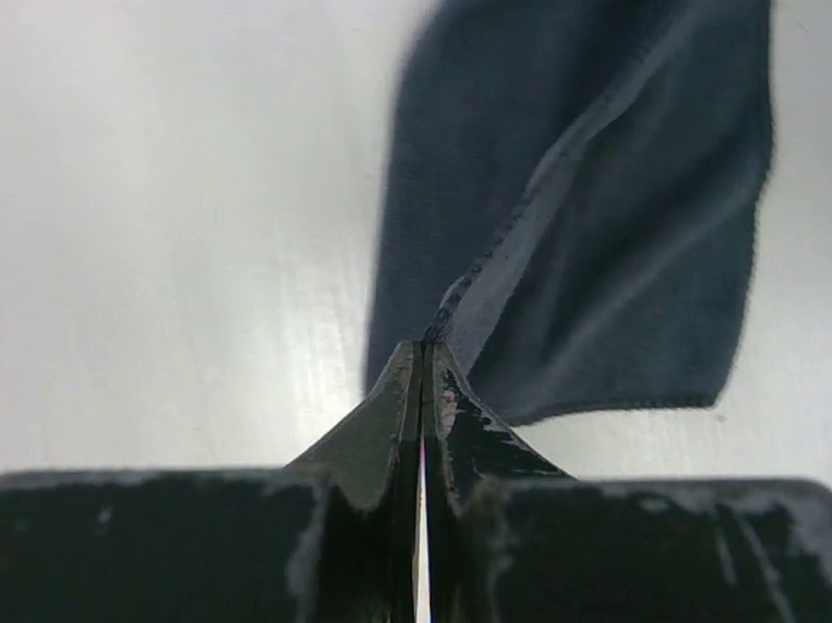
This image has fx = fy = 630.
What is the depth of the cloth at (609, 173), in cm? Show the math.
True span ≈ 14.3 cm
Opposite edges: (391, 149), (761, 190)
Span in pixels = √((761 − 391)² + (190 − 149)²) = 372 px
Distance from the camera = focal length × true span / span in pixels = 630 × 14.3 / 372 = 24.2 cm
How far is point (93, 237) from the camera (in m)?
0.258
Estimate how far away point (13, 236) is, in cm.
26.0
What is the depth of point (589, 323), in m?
0.241
